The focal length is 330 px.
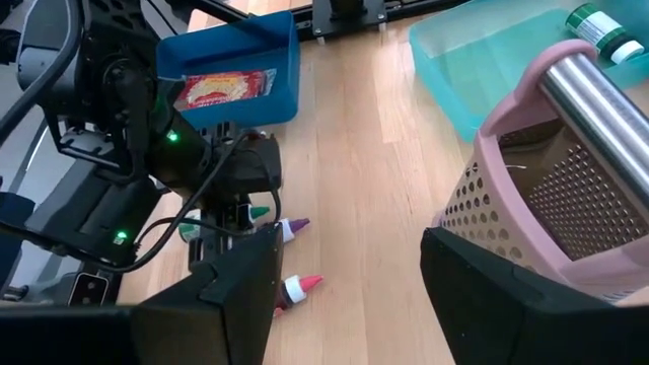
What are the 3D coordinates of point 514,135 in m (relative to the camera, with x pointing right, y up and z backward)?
(0.131, 0.031, -0.224)

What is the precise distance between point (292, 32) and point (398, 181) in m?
0.289

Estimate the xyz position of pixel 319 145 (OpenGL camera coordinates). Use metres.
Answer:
(-0.004, 0.049, -0.473)

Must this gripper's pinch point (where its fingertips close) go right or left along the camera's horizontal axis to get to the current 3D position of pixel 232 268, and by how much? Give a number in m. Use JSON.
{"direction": "left", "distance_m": 0.030}

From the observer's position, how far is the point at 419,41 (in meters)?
0.467

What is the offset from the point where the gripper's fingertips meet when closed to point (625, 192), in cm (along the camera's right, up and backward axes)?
(12.0, 1.3, -3.2)

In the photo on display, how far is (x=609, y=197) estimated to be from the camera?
22.4 centimetres

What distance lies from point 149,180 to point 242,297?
0.718 ft

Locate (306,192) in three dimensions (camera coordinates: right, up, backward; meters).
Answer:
(-0.022, -0.016, -0.441)

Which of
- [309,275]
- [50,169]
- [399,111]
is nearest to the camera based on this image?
[309,275]

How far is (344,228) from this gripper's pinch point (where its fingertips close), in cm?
29.8

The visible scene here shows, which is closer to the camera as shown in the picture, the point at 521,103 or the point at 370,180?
the point at 521,103

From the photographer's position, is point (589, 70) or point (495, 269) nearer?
point (495, 269)

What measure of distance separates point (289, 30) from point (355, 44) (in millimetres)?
114

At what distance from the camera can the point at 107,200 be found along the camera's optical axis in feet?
0.755

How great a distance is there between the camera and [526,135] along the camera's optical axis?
23.3cm

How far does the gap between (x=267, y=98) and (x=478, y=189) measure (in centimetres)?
32.9

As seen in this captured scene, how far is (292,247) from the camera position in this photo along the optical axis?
0.408m

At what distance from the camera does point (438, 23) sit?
46.6 cm

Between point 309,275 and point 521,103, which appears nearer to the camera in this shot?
point 521,103

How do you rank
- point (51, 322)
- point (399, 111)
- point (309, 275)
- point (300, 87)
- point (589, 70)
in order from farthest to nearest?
point (300, 87), point (399, 111), point (309, 275), point (589, 70), point (51, 322)

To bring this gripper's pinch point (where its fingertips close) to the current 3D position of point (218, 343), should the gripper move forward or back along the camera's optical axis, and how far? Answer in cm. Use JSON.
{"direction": "back", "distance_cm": 5.3}

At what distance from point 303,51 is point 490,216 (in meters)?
0.466

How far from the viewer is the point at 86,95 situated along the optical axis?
208 mm

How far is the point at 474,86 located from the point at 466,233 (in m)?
0.276

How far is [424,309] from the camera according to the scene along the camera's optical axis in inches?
13.41

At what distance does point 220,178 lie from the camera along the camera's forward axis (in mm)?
307
